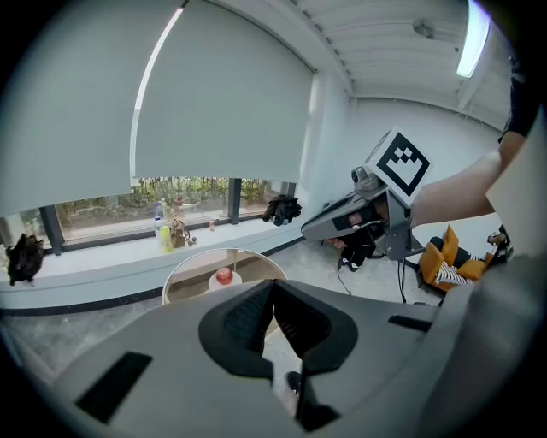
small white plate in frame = Yes
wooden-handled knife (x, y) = Not visible
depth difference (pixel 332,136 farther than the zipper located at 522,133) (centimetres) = Not in the image
